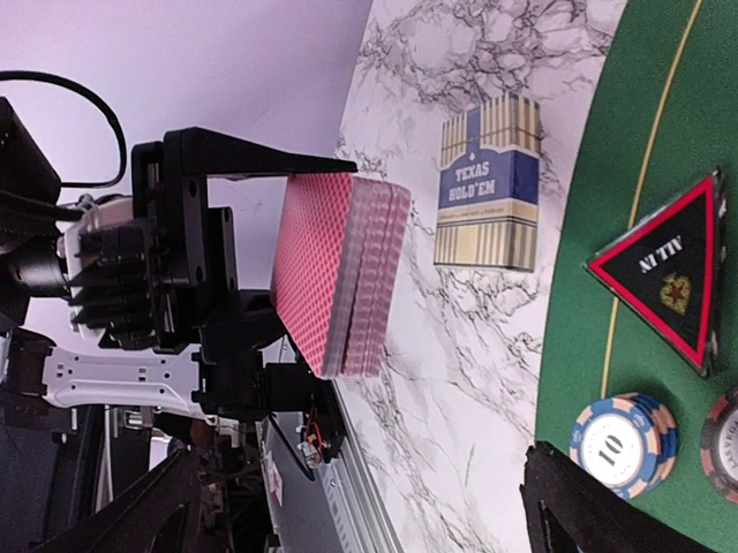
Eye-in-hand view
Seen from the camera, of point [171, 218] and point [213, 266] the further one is point [213, 266].
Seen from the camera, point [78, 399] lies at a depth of 0.37 m.
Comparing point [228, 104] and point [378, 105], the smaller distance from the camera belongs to point [378, 105].
